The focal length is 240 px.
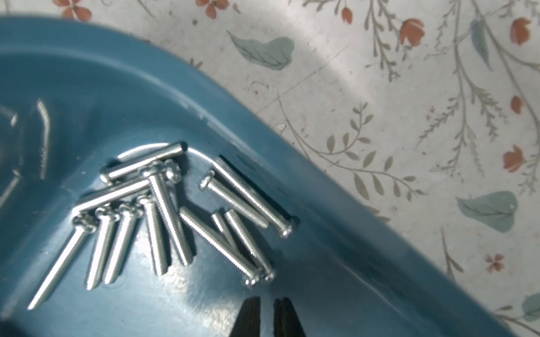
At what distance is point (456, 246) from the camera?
12.2 cm

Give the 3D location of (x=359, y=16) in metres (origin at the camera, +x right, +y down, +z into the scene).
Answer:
(0.039, -0.062, 0.108)

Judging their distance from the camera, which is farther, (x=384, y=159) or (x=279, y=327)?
(x=384, y=159)

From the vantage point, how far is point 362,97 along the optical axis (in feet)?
0.364

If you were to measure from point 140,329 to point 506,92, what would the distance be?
19.9 centimetres

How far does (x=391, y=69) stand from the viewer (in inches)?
4.37

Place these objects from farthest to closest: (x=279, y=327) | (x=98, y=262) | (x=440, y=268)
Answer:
(x=440, y=268) > (x=98, y=262) > (x=279, y=327)

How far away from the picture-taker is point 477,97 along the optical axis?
0.116 m

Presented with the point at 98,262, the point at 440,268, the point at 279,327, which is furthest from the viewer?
the point at 440,268

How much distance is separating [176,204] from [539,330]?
20.0 cm

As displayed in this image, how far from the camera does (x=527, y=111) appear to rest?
0.119 metres

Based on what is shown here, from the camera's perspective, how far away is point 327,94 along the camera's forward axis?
4.32 inches

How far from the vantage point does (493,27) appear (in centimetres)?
11.3

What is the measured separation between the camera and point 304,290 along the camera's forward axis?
112mm

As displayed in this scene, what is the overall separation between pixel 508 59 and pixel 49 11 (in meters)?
0.202

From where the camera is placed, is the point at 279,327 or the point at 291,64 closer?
the point at 279,327

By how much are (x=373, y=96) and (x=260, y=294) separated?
3.88 inches

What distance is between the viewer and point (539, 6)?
0.376 ft

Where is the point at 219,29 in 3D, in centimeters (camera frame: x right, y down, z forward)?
(-2.1, -5.4, 10.3)

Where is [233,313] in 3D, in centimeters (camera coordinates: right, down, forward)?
(-1.7, 6.2, 11.0)

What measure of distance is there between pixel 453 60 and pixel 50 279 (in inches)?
7.76

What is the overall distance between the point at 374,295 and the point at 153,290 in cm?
10.1

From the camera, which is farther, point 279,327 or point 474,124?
point 474,124
